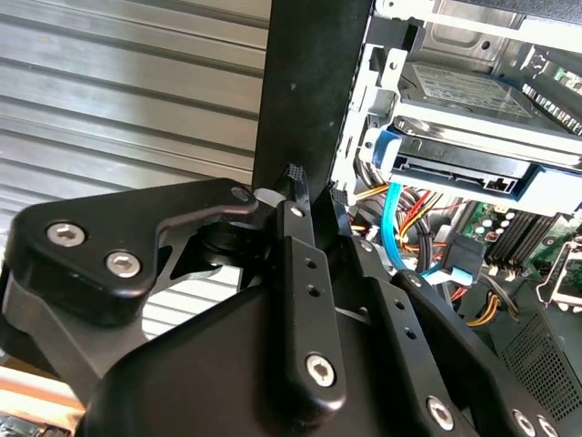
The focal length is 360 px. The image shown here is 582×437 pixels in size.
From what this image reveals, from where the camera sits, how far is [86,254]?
66 mm

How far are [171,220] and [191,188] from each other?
1.8 centimetres

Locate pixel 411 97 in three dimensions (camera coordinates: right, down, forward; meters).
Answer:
(0.068, -0.066, 0.201)

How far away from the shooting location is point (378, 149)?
0.17 m

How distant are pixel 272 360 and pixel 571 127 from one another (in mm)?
230

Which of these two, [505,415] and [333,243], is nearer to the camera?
[505,415]

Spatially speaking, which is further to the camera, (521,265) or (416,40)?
(521,265)

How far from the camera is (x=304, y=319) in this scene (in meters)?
0.07

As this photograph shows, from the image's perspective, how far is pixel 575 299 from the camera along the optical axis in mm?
354

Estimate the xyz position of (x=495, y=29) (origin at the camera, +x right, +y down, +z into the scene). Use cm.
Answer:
(7.3, -6.7, 12.7)

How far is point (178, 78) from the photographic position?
0.33m

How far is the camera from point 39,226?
67mm

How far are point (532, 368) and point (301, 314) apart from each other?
0.39 m

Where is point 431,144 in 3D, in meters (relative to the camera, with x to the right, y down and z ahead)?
(0.067, -0.034, 0.170)

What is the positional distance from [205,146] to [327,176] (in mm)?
233

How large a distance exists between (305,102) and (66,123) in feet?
1.10

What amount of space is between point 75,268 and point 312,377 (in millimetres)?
45

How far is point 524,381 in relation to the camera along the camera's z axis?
36.1cm

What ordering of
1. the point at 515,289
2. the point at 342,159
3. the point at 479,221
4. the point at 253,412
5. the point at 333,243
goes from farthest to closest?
the point at 515,289 > the point at 479,221 > the point at 342,159 > the point at 333,243 > the point at 253,412

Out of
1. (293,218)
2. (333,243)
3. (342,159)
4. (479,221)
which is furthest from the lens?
(479,221)

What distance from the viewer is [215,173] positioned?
385 mm

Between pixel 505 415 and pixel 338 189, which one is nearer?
pixel 505 415

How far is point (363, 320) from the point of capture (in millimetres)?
92
